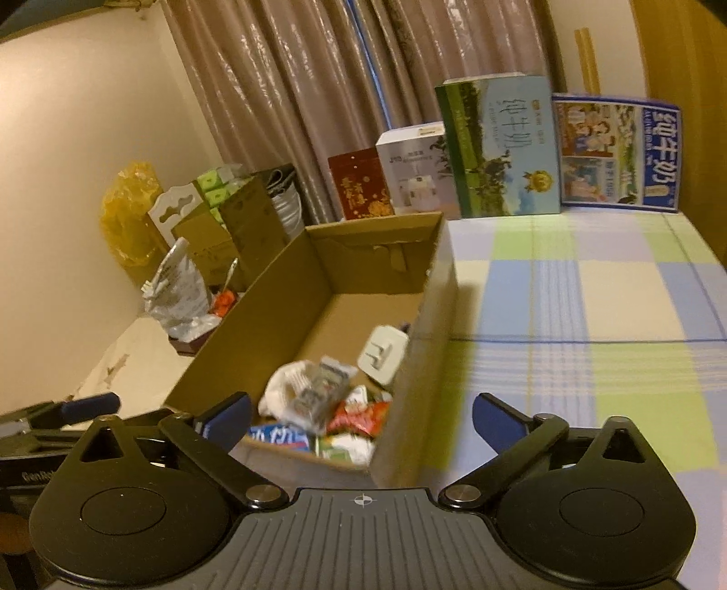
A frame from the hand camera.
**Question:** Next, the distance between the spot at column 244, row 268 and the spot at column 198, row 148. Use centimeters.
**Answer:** 113.3 cm

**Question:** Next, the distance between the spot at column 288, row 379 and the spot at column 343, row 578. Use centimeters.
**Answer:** 33.5 cm

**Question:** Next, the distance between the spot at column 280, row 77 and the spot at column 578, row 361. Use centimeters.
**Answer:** 170.3 cm

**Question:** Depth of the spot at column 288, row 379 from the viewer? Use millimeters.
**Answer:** 362 mm

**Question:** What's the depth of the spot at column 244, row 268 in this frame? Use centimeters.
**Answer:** 122.5 cm

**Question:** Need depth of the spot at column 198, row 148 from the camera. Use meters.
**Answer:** 1.737 m

